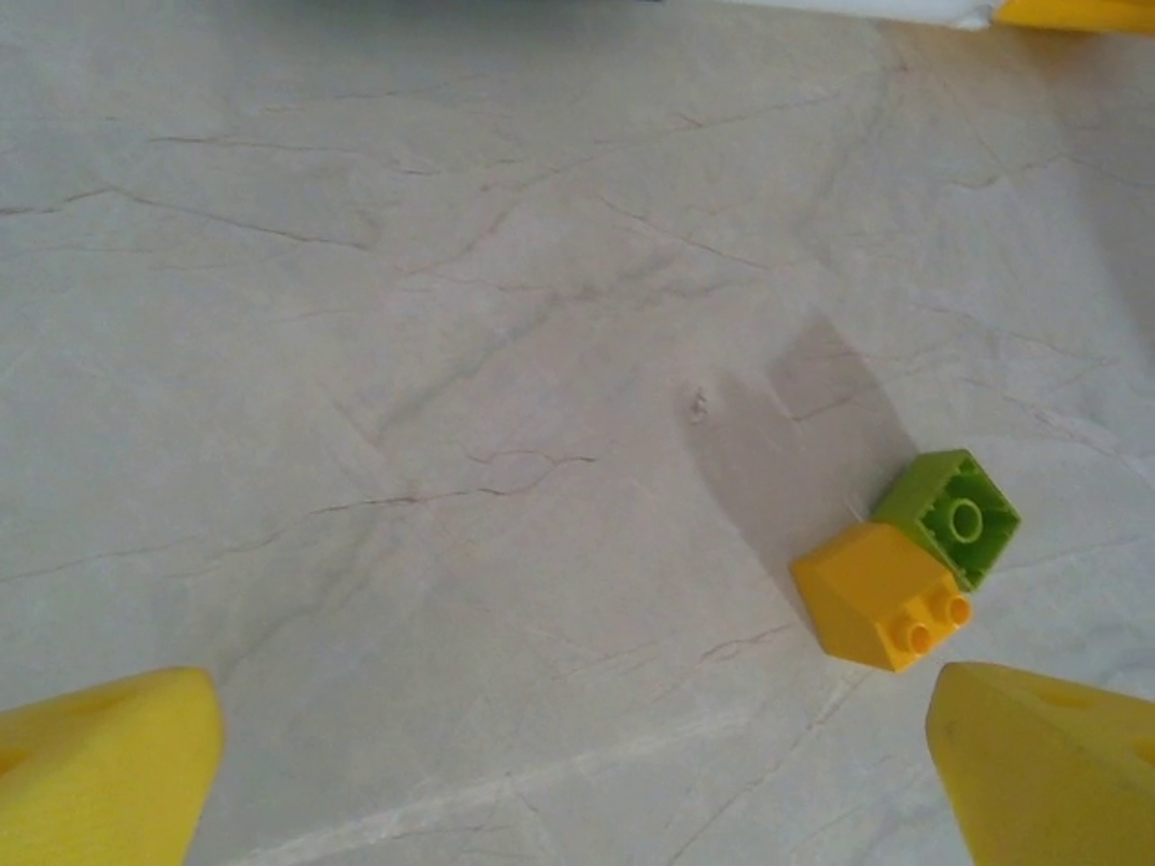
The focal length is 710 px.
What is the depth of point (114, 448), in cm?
16.1
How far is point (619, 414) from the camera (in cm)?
20.5
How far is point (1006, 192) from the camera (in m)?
0.270
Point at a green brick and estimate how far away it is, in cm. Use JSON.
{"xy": [948, 506], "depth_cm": 21.4}
